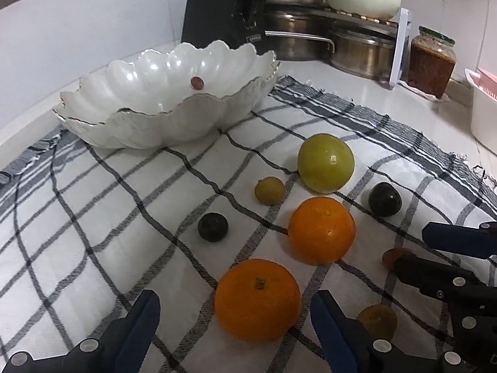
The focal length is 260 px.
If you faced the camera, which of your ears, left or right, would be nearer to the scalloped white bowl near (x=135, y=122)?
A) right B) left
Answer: A) right
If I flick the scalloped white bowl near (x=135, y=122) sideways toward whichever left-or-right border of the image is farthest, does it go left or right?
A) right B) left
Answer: A) right
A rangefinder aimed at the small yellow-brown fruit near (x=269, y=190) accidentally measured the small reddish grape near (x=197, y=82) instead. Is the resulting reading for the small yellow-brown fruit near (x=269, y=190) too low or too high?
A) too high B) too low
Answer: A) too high
